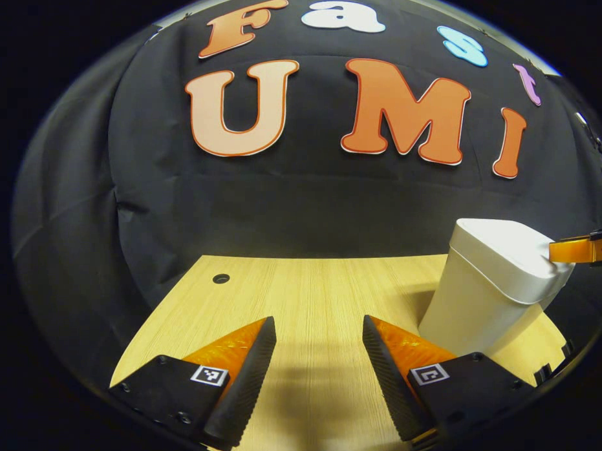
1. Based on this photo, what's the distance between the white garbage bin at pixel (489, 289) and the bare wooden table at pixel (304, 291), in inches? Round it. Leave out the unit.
17
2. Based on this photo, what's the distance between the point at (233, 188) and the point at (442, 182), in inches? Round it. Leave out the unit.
23
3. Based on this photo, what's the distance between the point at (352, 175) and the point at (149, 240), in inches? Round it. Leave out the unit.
24
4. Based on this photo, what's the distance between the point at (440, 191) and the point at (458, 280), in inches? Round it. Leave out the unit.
14
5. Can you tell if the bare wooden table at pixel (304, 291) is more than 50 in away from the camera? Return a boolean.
False
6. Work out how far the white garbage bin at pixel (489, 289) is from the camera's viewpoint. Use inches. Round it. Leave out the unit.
7
